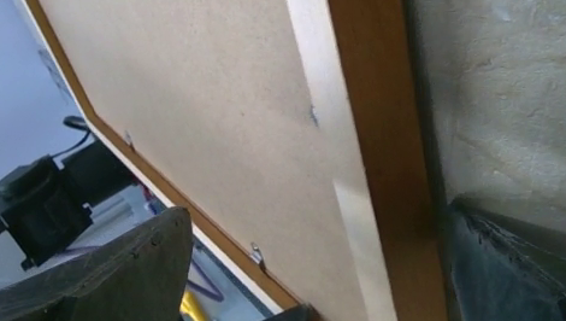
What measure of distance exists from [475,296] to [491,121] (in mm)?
40

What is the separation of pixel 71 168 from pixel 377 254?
48.9 centimetres

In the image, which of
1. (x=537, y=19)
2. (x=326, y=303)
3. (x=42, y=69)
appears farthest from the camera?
(x=42, y=69)

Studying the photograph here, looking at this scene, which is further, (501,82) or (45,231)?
(45,231)

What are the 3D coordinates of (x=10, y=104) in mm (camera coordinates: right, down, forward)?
(-398, -83, 791)

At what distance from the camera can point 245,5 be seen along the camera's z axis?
164 millimetres

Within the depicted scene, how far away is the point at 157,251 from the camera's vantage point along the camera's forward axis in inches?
4.62

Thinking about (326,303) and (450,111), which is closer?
(450,111)

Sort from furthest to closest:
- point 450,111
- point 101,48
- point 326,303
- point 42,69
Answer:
point 42,69, point 101,48, point 326,303, point 450,111

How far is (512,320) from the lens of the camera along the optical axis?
0.311ft

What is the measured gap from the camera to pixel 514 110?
0.11 metres

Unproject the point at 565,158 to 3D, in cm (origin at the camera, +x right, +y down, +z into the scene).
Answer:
(5.9, 0.0, 10.5)

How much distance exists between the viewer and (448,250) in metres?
0.16

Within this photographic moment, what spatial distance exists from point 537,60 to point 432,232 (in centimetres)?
6.6

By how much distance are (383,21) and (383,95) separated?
1.8 centimetres

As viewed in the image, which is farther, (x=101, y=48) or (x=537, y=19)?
(x=101, y=48)

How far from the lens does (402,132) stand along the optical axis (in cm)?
13.0

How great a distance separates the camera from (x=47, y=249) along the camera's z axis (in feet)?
1.78

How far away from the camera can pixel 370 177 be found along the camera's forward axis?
0.13 m

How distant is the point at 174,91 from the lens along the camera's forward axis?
0.27 metres

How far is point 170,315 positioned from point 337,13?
0.08 metres

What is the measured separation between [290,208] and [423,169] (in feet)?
0.28

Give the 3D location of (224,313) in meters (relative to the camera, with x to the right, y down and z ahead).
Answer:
(-0.063, 0.168, 0.597)
